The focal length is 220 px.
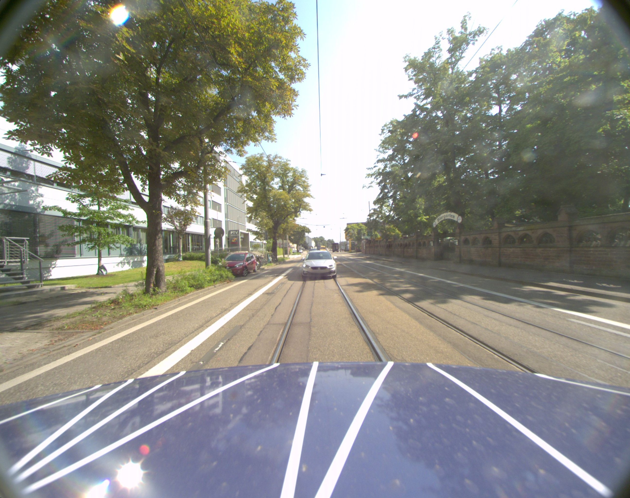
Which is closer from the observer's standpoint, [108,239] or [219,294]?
[219,294]

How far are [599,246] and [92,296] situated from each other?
64.2 ft

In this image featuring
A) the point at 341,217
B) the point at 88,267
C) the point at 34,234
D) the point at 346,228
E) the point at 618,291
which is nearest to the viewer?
the point at 618,291

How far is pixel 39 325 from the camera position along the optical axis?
543cm

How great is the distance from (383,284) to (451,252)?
1230 centimetres

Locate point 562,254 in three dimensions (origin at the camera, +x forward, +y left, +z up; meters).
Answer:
(9.31, -10.36, -0.14)

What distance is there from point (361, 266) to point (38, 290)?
18.4 m

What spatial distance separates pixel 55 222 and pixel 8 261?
3.03 m

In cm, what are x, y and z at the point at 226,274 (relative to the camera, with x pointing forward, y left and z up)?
(1154, 469, -120)

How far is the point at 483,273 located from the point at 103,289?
730 inches

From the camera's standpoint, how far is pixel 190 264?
66.5 feet

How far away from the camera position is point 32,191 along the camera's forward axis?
1235 cm

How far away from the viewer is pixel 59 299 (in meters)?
8.34

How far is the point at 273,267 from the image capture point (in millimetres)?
21762

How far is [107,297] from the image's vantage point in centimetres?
857

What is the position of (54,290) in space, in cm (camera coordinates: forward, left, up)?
(931, 1103, -165)

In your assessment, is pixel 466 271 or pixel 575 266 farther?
pixel 466 271

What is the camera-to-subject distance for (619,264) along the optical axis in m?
7.59

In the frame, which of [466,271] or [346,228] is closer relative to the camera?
[466,271]

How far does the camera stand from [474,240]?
14.8 metres

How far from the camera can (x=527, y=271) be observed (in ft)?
35.9

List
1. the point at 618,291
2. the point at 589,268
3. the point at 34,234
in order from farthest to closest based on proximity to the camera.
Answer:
the point at 34,234
the point at 589,268
the point at 618,291

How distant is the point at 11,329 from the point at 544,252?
1840 cm
